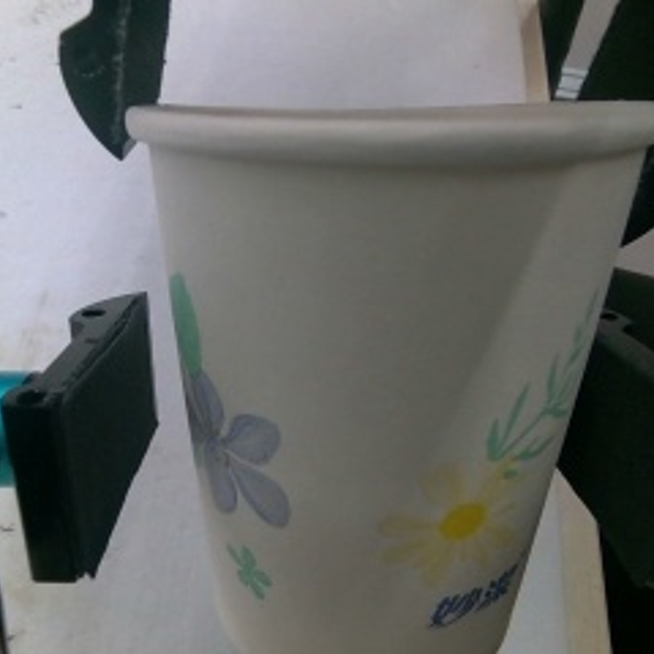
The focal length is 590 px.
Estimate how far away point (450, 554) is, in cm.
6.5
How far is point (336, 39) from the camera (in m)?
0.254
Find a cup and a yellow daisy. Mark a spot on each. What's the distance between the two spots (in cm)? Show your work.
Cup: at (391, 238), depth ≈ 4.8 cm
Yellow daisy: at (464, 532), depth ≈ 6.4 cm
Offset in the image plane ≈ 3.2 cm
Depth offset = 6.4 - 4.8 = 1.6 cm
Distance = √(offset in the image plane² + depth offset²) = √(3.2² + 1.6²) = 3.6 cm
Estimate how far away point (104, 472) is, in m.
0.078
